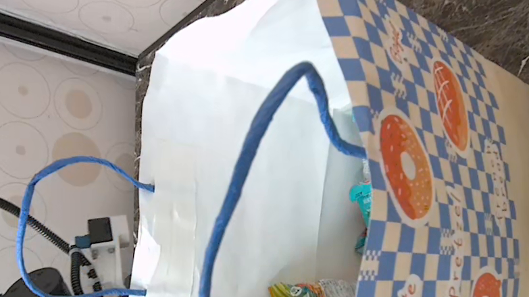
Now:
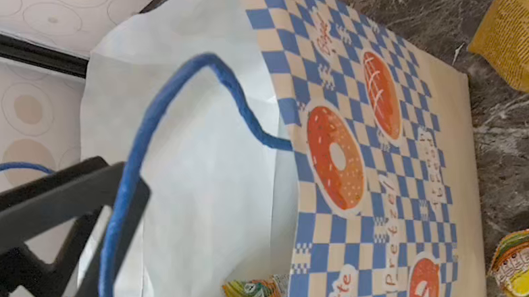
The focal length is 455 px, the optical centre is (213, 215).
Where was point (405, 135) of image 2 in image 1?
[472, 146]
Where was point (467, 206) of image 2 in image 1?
out of view
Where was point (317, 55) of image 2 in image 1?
[390, 63]
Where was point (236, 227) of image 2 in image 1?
[285, 229]
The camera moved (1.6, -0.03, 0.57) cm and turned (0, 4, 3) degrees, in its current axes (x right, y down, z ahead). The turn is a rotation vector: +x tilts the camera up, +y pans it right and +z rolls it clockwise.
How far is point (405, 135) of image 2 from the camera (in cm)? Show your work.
In image 1: (472, 146)
Lens distortion: small
With the camera's turn undone = (472, 146) rotated by (0, -4, -3) degrees = (428, 136)
Parallax in x = 428 − 405 = 23 px
Pixels from centre = 428 − 213 = 215 px
Depth = (focal length × move right − pixels from centre × move ahead) ÷ parallax = (455 × 1.6 − 215 × 0.57) ÷ 23 = (728 − 122.55) ÷ 23 = 605.45 ÷ 23 = 26.3 cm
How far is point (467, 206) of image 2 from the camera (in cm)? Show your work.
In image 1: out of view, so can't triangulate
Depth by eye ≈ 33.6 cm
